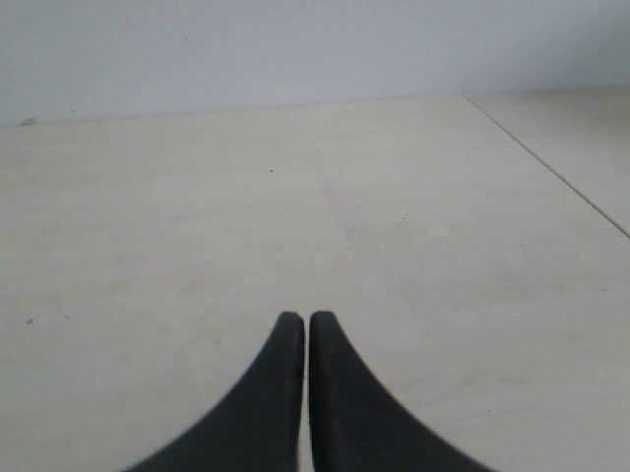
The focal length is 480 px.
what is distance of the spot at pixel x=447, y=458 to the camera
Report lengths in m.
About 0.062 metres
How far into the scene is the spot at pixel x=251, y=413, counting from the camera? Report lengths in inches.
About 2.9 inches
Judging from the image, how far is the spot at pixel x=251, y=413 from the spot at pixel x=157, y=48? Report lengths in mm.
About 604 millimetres
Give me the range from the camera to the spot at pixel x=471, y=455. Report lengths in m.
About 0.264 metres
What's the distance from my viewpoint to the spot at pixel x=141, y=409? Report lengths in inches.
About 11.3 inches
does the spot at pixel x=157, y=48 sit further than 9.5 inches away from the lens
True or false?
True
